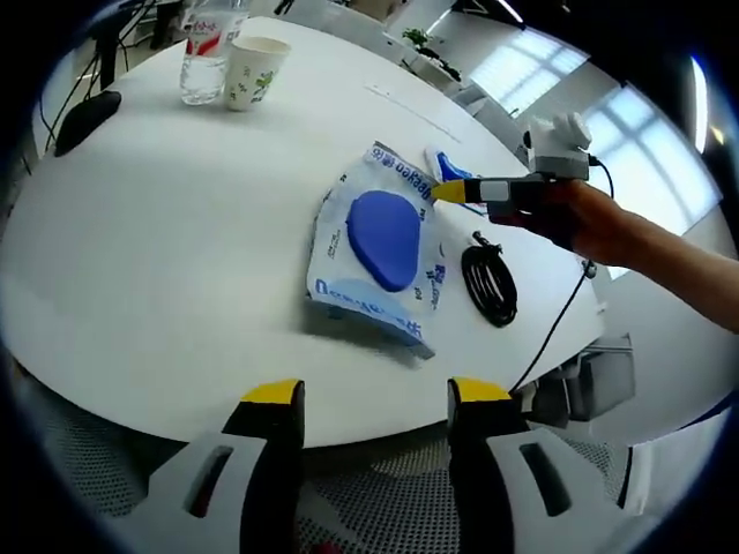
1. Distance of the table at (173,231) from the lens? Use inches. Round it. Use a full sentence.
The z-distance from the camera to the table at (173,231) is 5 inches.
2. What's nearer the camera in this picture, the blue oval lid at (385,237) or the spot at pixel (478,395)? Use a full sentence.
Of the blue oval lid at (385,237) and the spot at pixel (478,395), the shallower in depth is the spot at pixel (478,395).
3. What's the distance to the spot at pixel (522,331) from the camera position? Use inches. Round it. Answer in a sentence.
The camera's distance to the spot at pixel (522,331) comes out to 12 inches.
4. Depth estimate for the spot at pixel (509,314), please. Use inches. Round it. Answer in a sentence.
The camera's distance to the spot at pixel (509,314) comes out to 11 inches.
5. Straight-line distance, the table at (173,231) to the blue oval lid at (385,237)? Use inches. Round it. Use a full sentence.
The distance separating the table at (173,231) and the blue oval lid at (385,237) is roughly 7 inches.
